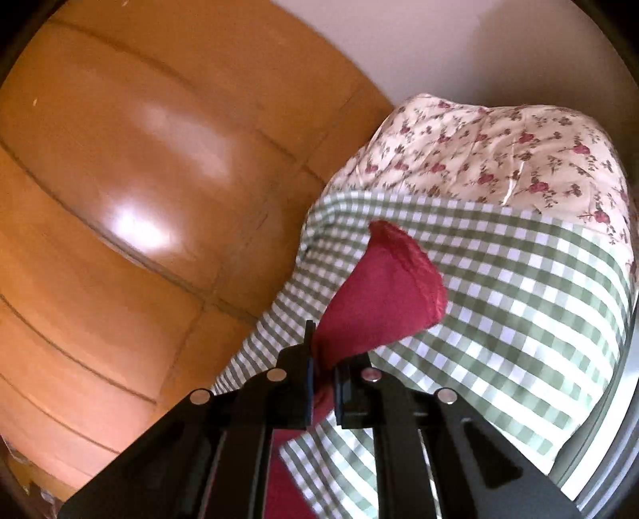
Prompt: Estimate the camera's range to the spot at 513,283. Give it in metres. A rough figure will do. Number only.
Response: 0.20

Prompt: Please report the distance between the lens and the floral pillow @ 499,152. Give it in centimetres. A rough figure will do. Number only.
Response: 28

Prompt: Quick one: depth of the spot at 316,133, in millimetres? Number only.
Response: 588

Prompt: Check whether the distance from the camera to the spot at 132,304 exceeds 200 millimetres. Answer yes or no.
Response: Yes

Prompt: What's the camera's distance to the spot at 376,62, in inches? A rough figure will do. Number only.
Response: 21

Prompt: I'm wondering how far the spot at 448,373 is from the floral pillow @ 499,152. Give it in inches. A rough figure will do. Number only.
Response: 14

